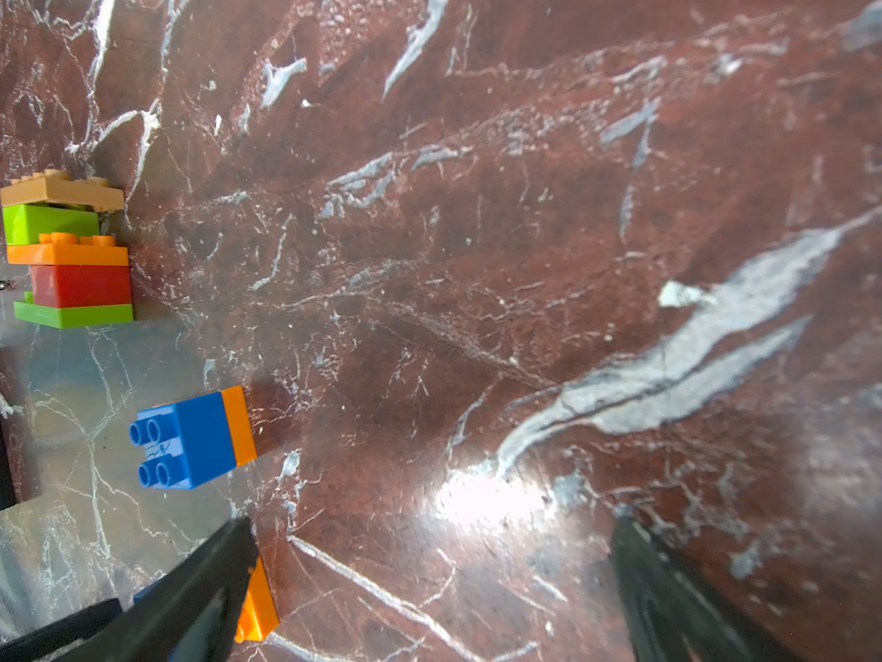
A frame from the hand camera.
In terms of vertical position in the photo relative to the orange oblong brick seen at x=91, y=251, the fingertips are further down.
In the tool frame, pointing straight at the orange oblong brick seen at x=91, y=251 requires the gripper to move up.
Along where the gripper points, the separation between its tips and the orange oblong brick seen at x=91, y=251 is 12.4 cm.
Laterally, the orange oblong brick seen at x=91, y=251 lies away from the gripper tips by 17.7 cm left.
